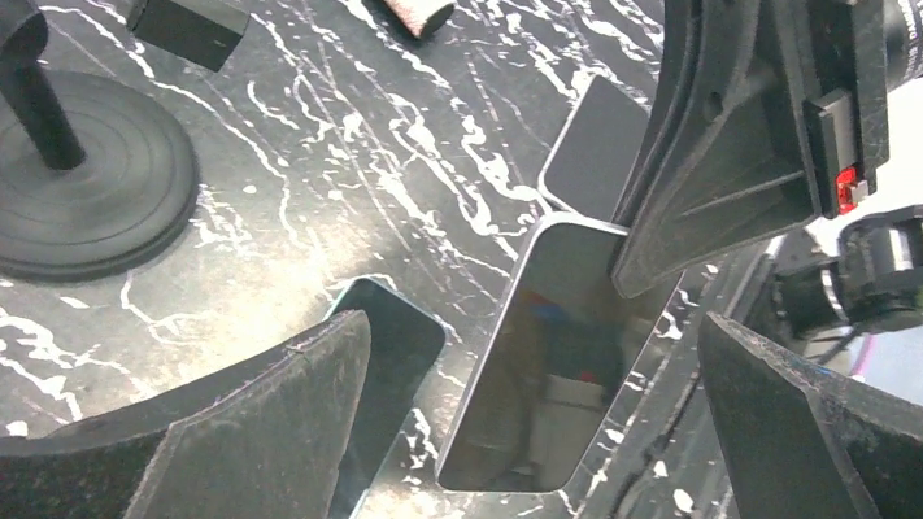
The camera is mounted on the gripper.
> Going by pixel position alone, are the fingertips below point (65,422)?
no
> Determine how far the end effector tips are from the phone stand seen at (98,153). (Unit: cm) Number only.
26.7
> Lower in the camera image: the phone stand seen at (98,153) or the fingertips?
the fingertips
